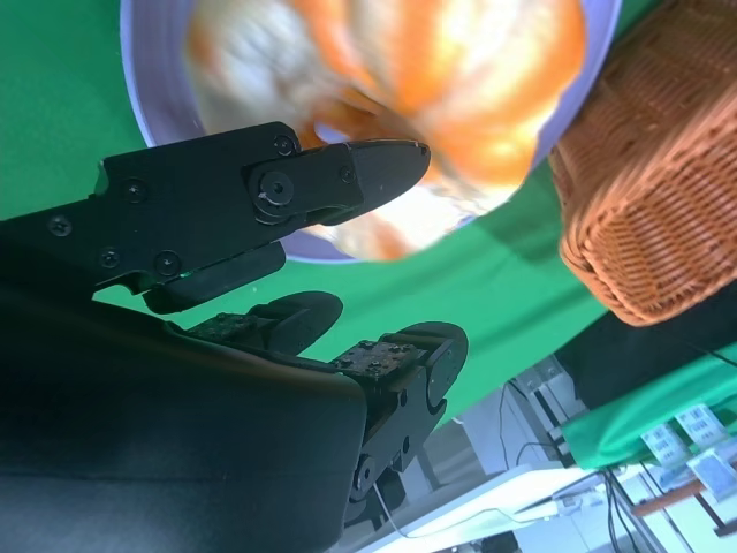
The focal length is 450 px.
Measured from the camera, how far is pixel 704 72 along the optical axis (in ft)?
0.559

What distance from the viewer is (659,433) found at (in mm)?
670

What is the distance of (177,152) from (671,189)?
0.985ft

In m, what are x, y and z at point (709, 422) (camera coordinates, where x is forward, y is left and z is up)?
(0.619, -0.469, -0.205)

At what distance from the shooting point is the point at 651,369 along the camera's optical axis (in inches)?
25.12

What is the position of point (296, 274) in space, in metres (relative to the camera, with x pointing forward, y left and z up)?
(0.261, 0.045, 0.000)

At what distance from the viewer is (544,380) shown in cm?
74.0

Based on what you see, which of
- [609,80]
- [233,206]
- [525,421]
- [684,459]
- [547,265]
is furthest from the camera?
[525,421]

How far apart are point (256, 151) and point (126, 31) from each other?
0.091 meters

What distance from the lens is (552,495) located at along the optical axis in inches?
41.43

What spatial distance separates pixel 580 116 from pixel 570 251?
7.3 cm

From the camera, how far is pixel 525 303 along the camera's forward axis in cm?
38.6

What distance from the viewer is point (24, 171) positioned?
0.551 feet

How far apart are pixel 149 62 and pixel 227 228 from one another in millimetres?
101

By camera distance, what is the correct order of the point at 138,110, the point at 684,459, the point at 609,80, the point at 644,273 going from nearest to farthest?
the point at 138,110
the point at 609,80
the point at 644,273
the point at 684,459

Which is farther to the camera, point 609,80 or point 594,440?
point 594,440

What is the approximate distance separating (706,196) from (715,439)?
52.6 centimetres

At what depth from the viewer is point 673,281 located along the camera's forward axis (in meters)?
0.279

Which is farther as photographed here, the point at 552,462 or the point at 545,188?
the point at 552,462

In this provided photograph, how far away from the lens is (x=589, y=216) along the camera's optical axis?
0.595ft

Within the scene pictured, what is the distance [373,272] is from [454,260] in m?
0.062

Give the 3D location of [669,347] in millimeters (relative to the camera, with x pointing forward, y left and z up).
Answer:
(628, -418, -102)

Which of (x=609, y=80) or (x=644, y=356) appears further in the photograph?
(x=644, y=356)
